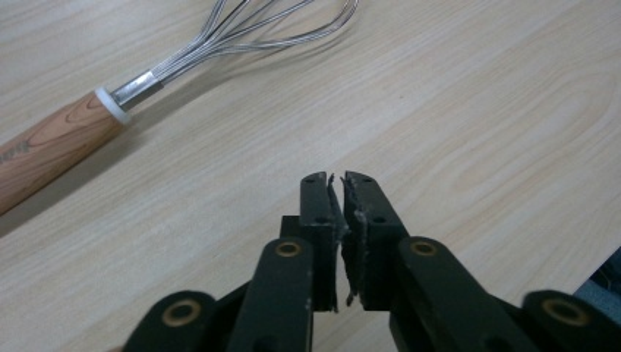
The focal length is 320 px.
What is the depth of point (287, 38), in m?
0.182
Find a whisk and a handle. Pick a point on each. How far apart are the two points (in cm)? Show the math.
Whisk: at (73, 131), depth ≈ 13.9 cm
Handle: at (40, 154), depth ≈ 13.5 cm
Offset across the image ≈ 1.6 cm
Depth offset = 13.9 − 13.5 = 0.4 cm
Distance = √(offset across the image² + depth offset²) = √(1.6² + 0.4²) = 1.6 cm
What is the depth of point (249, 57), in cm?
17.7
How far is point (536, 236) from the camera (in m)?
0.153
